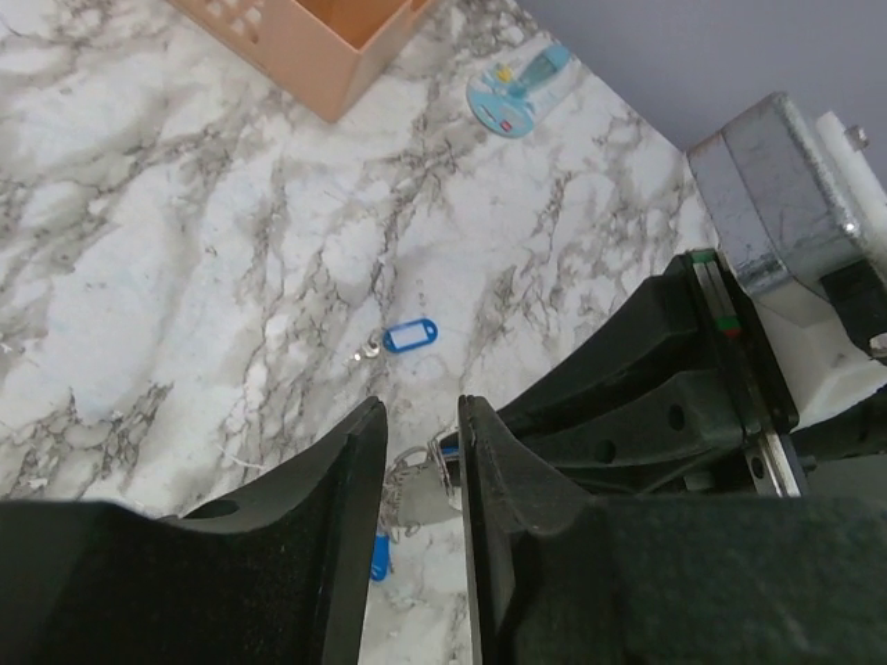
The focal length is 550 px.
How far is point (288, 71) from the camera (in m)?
0.440
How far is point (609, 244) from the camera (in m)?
0.571
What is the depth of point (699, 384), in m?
0.150
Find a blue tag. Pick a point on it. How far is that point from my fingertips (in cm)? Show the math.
Where the fingertips would meet: at (422, 407), depth ~ 14.9 cm
Blue tag: at (402, 338), depth ~ 44.3 cm
Forward = object depth - fingertip depth = 44.3 - 14.9 = 29.4 cm
Right of the fingertips ~ -3.0 cm
Down from the fingertips ~ -1.9 cm
Straight-line distance = sqrt(forward**2 + right**2 + down**2) = sqrt(29.4**2 + (-3.0)**2 + (-1.9)**2) = 29.6 cm
